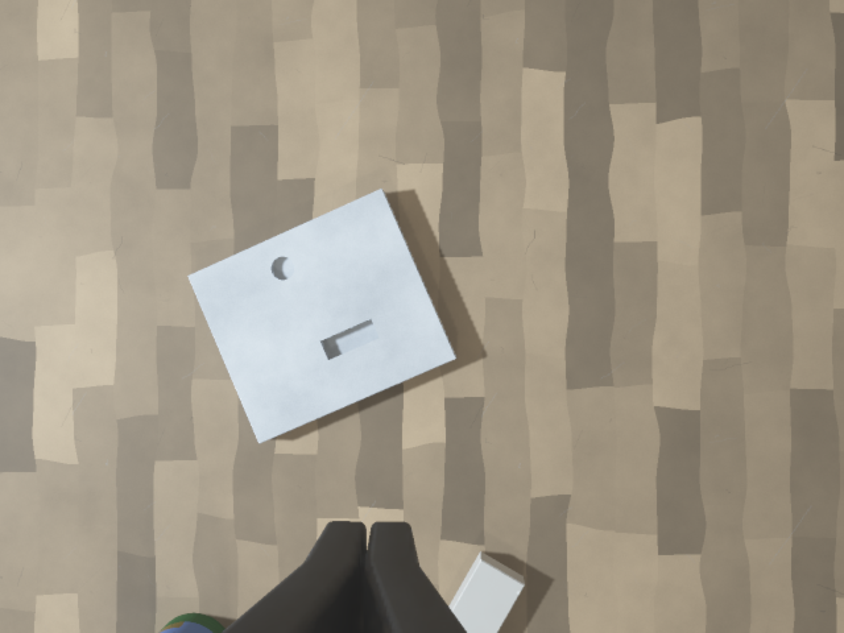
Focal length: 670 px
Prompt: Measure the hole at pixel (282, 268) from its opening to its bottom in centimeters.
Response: 0.6 centimetres

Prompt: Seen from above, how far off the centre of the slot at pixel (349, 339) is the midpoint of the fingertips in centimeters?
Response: 7.3 centimetres

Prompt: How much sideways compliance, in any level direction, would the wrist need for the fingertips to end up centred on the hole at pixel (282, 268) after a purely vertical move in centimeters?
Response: 14.2 centimetres

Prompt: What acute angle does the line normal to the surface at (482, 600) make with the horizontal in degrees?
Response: 90°

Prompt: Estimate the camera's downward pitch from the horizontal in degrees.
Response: 86°

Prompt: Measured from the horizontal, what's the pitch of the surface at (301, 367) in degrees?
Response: 0°

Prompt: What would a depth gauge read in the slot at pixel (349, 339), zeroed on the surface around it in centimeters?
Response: 0.8 centimetres

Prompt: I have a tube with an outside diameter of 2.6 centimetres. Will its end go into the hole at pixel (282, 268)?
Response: no

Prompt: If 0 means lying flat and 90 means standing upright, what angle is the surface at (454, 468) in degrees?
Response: 0°

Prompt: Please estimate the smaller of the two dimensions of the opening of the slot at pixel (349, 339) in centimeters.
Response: 1.5 centimetres

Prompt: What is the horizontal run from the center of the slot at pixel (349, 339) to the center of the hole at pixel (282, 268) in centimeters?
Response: 7.0 centimetres

